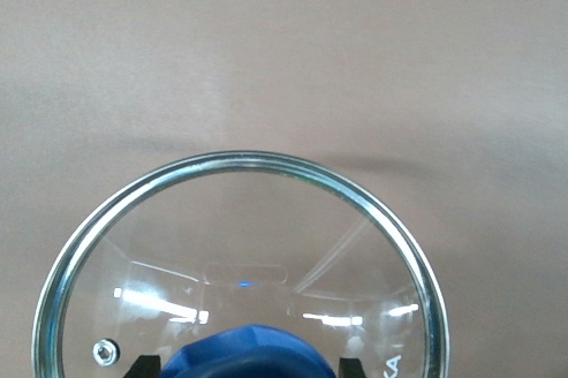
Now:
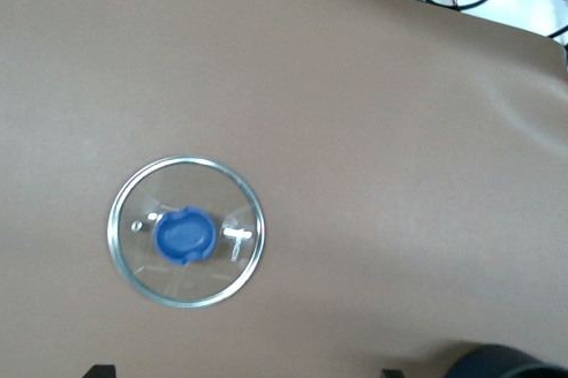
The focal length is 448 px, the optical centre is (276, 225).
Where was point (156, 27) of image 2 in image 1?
out of view
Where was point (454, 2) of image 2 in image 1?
out of view
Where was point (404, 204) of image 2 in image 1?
[559, 113]
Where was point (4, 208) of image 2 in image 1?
out of view
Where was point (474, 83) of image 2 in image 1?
out of view
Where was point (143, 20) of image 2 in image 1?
out of view
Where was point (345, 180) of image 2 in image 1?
[438, 81]
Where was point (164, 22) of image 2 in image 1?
out of view
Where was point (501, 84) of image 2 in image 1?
out of view
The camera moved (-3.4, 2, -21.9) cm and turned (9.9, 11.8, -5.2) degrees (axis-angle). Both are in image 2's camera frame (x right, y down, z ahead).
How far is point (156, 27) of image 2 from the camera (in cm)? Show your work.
In image 1: out of view, so can't triangulate
Estimated depth ≈ 49.3 cm
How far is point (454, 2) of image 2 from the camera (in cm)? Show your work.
In image 1: out of view, so can't triangulate
Estimated depth ≈ 53.7 cm
